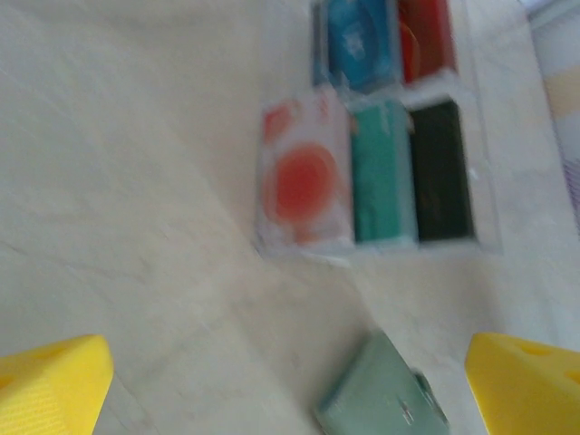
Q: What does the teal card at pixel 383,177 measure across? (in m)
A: 0.033
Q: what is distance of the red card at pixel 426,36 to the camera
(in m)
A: 0.216
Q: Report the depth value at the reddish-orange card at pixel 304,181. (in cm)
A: 20.8
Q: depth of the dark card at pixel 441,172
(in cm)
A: 19.7
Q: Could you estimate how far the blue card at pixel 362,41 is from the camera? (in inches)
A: 8.8
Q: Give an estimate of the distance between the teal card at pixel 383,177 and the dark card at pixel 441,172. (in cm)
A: 3.2
